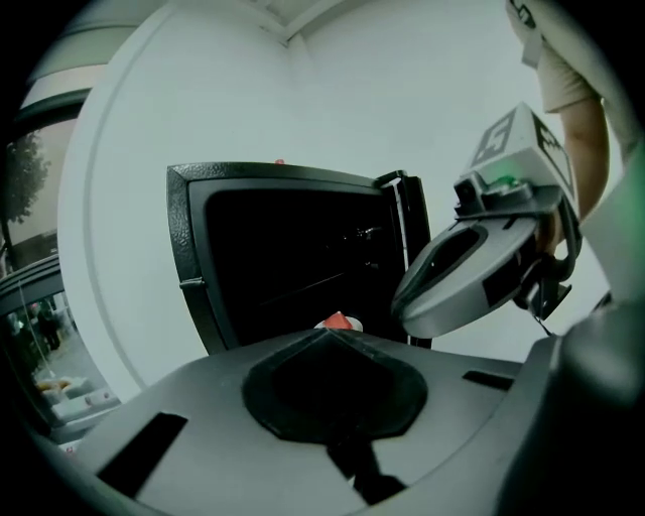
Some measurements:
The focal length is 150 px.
In the real scene, the spot at pixel x=442, y=305 and the spot at pixel x=249, y=162 are separated by 19.7cm, point to point.
The spot at pixel x=442, y=305 lies at roughly 6.4cm from the camera.
The camera is separated from the spot at pixel x=335, y=187 by 20.0cm.
The extra depth of the spot at pixel x=352, y=124 over the spot at pixel x=237, y=126 is 18.1cm.
From where the picture was taken, the spot at pixel x=368, y=342 is about 8.1cm away.
